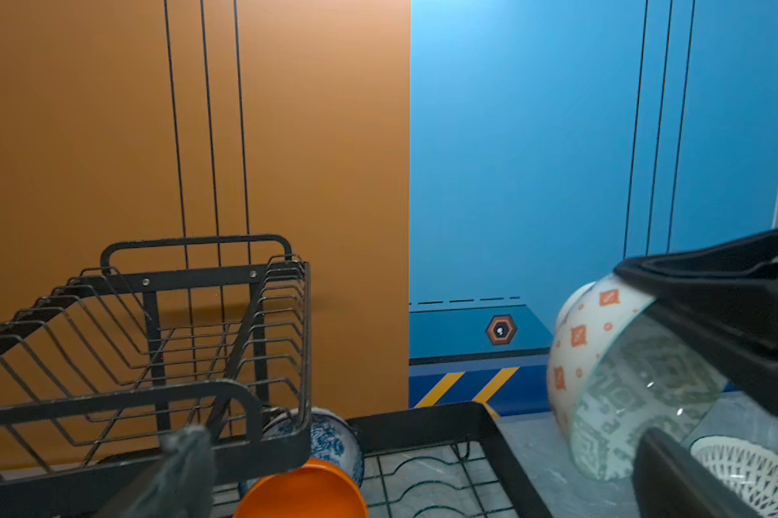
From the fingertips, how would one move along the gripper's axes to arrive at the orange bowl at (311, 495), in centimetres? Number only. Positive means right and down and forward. [-9.6, +28.3, +16.8]
